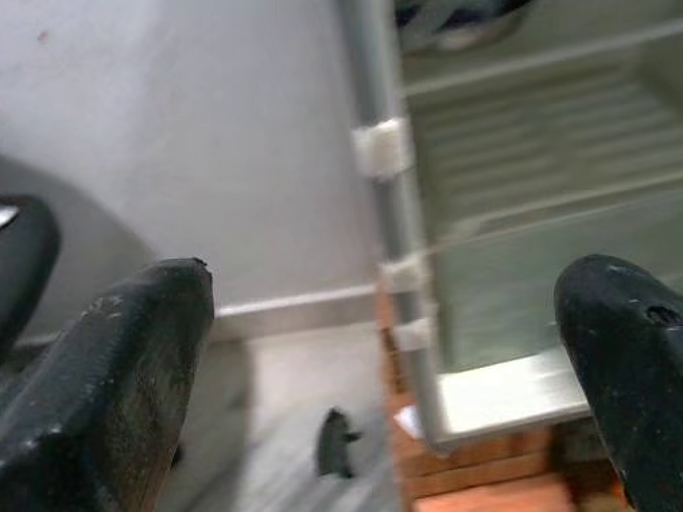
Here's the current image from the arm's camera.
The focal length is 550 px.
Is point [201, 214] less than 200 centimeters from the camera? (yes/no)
yes
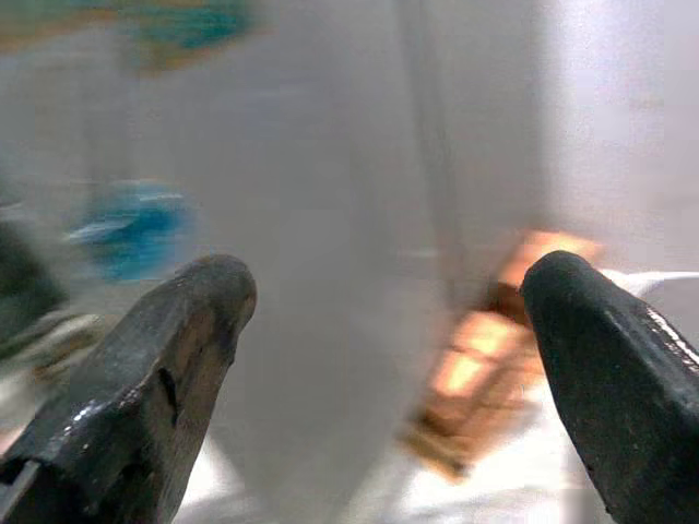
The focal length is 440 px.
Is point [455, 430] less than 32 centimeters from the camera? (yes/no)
no
